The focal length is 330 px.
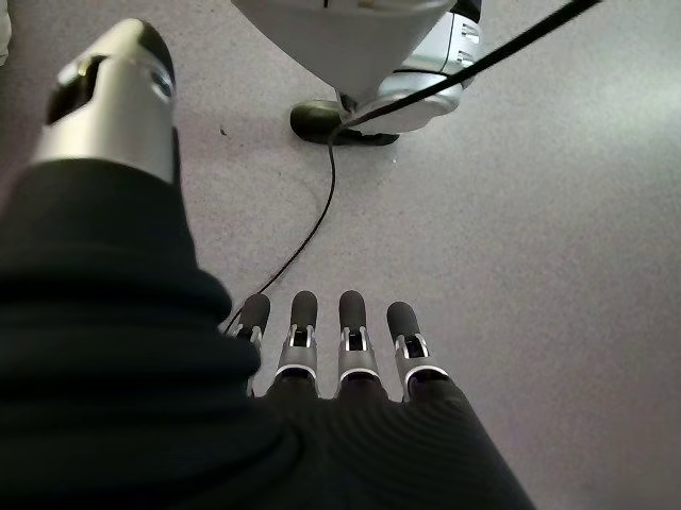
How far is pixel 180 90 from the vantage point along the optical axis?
0.620 meters

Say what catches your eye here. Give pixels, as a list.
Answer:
- floor (553, 211)

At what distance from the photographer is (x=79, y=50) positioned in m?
0.651
